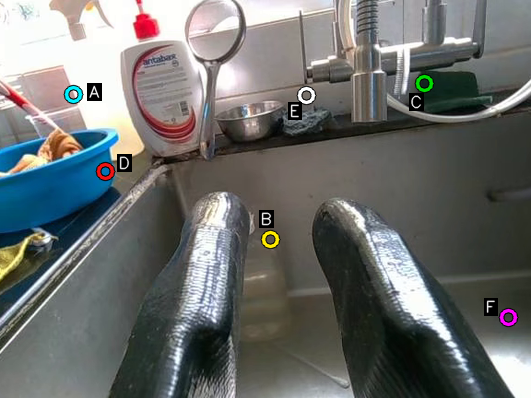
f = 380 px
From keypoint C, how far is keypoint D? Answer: 0.371 m
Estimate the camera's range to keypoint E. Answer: 0.458 m
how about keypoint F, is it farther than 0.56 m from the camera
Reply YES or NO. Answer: NO
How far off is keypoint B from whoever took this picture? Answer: 0.452 m
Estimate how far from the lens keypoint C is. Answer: 0.438 m
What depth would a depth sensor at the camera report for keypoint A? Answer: 0.471 m
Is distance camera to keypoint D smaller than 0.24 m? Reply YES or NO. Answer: NO
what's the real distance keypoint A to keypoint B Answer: 0.317 m
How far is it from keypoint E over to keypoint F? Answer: 0.359 m
